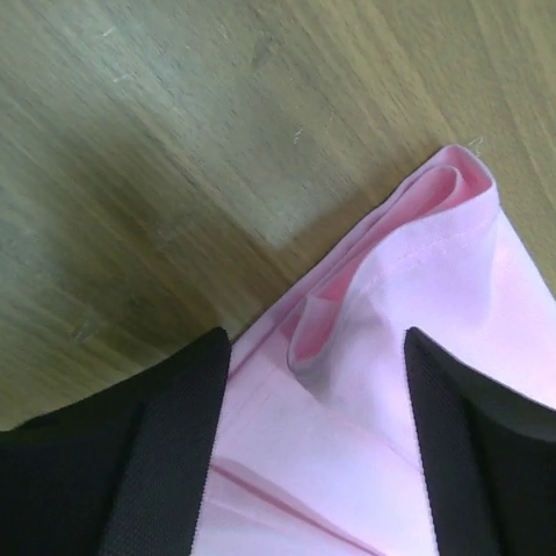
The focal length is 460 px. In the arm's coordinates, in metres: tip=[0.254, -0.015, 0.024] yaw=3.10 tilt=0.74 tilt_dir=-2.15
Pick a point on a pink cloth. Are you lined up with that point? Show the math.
Pink cloth: pixel (315, 474)
Spot straight below the gripper: (305, 325)
Gap right in the image ≈ 0.007 m
Gap up in the image ≈ -0.072 m
Image right, in the arm's axes = (cos(yaw), sin(yaw)) = (cos(3.10), sin(3.10)) = (-0.999, 0.042)
Image up, in the arm's axes = (-sin(yaw), cos(yaw)) = (-0.042, -0.999)
Move = gap right × image right + gap up × image up = 0.007 × (-0.999, 0.042) + (-0.072) × (-0.042, -0.999) = (-0.004, 0.072) m
Target = tip + move = (0.254, -0.015) + (-0.004, 0.072) = (0.250, 0.057) m
Length of the move = √((-0.004)² + 0.072²) = 0.072 m
Lined up (within 0.02 m)? 0.072 ≥ 0.02, so no
